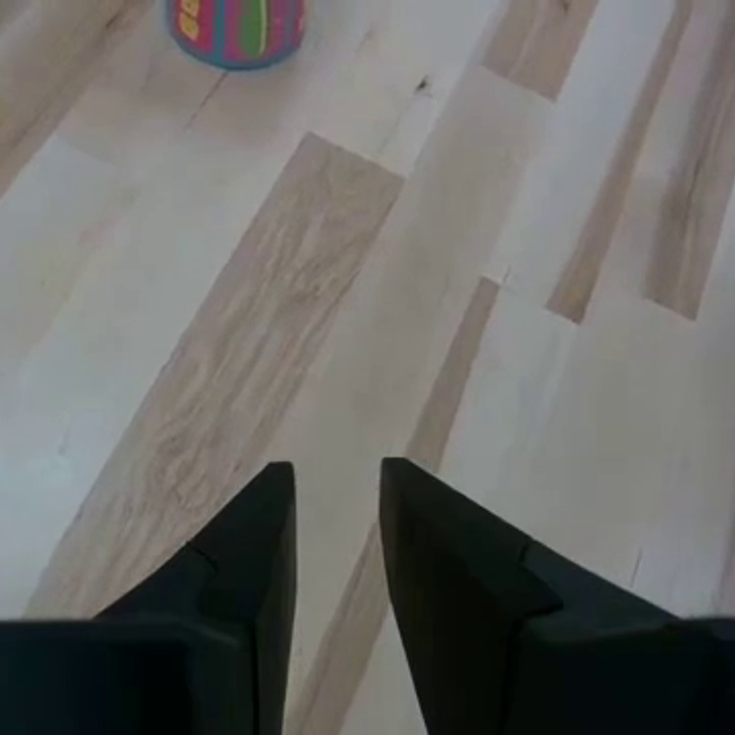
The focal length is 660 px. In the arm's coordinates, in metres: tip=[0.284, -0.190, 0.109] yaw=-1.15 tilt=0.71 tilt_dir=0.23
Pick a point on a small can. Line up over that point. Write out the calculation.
Small can: pixel (239, 33)
Going straight down, the gripper lands at: (254, 549)
Gap right in the picture ≈ -0.010 m
Gap up in the picture ≈ 0.198 m
Picture right, in the arm's axes = (cos(yaw), sin(yaw)) = (cos(-1.15), sin(-1.15)) = (0.408, -0.913)
Picture up, in the arm's axes = (-sin(yaw), cos(yaw)) = (0.913, 0.408)
Move = gap right · picture right + gap up · picture up = -0.010 · (0.408, -0.913) + 0.198 · (0.913, 0.408) = (0.177, 0.090) m
Goal = tip + move = (0.284, -0.190) + (0.177, 0.090) = (0.461, -0.100) m
Length of the move = √(0.177² + 0.090²) = 0.199 m
Lined up already (within 0.02 m)? 0.199 ≥ 0.02, so no
